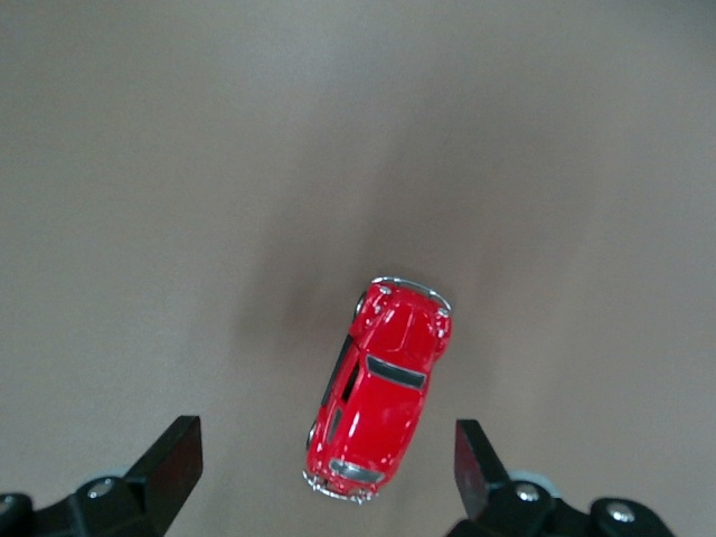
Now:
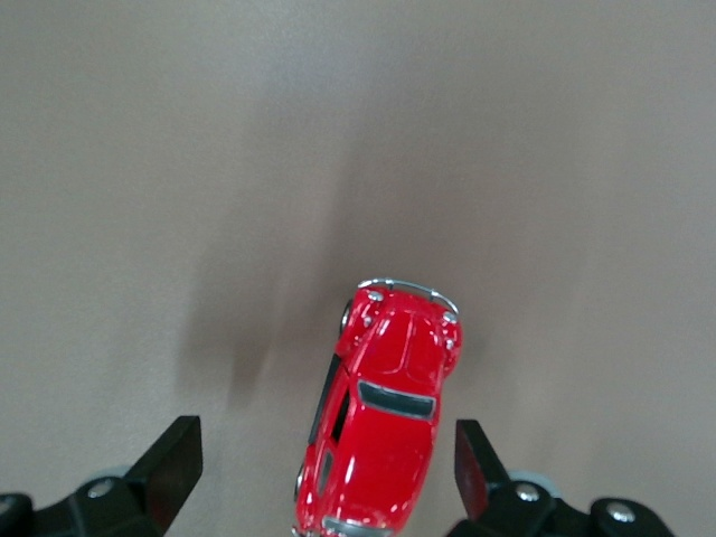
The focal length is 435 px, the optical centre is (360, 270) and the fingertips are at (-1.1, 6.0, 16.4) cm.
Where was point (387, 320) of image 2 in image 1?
[393, 310]
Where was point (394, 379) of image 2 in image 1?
[395, 356]
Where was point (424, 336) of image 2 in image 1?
[421, 325]
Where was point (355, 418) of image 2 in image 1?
[362, 383]
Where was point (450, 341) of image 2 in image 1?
[441, 331]
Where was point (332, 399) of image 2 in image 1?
[344, 370]
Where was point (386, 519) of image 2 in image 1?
[377, 468]
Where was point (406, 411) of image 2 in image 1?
[402, 381]
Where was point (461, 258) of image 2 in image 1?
[460, 263]
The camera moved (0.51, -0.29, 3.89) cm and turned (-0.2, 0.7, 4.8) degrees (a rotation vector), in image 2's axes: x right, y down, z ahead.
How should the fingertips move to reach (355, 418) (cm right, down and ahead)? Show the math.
Match in image 1: (362, 383)
Lens distortion: small
Corrected for the turn = (362, 383) rotated by (0.2, -0.7, -4.8) degrees = (366, 381)
Parallax in y = 381 - 418 = -37 px
Pixels from centre = 381 - 270 = 111 px
Depth = (focal length * move down - pixels from centre * move ahead) / parallax = (435 * (-0.29) - 111 * 3.89) / (-37) = (-126.15 - 431.79) / (-37) = -557.94 / (-37) = 15.1 cm
Right of the camera = (x - centre x) * depth / focal length = (355 - 360) * 15.1 / 435 = -0.2 cm
Down from the camera = (y - centre y) * depth / focal length = (418 - 270) * 15.1 / 435 = 5.1 cm
Offset = (right, down, depth) - fingertips = (-0.2, 5.1, 15.1) - (-1.1, 6.0, 16.4) = (0.9, -0.9, -1.3) cm
Would closing now pinch that exact spot? yes
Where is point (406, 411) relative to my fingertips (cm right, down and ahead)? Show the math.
Match in image 1: (402, 381)
Lens distortion: small
Corrected for the turn = (402, 381) rotated by (0.2, -0.7, -4.8) degrees = (406, 376)
Parallax in y = 376 - 411 = -35 px
Pixels from centre = 376 - 270 = 106 px
Depth = (focal length * move down - pixels from centre * move ahead) / parallax = (435 * (-0.29) - 106 * 3.89) / (-35) = (-126.15 - 412.34) / (-35) = -538.49 / (-35) = 15.4 cm
Right of the camera = (x - centre x) * depth / focal length = (406 - 360) * 15.4 / 435 = 1.6 cm
Down from the camera = (y - centre y) * depth / focal length = (411 - 270) * 15.4 / 435 = 5.0 cm
Offset = (right, down, depth) - fingertips = (1.6, 5.0, 15.4) - (-1.1, 6.0, 16.4) = (2.7, -1.0, -1.0) cm
Would closing now pinch that exact spot? maybe
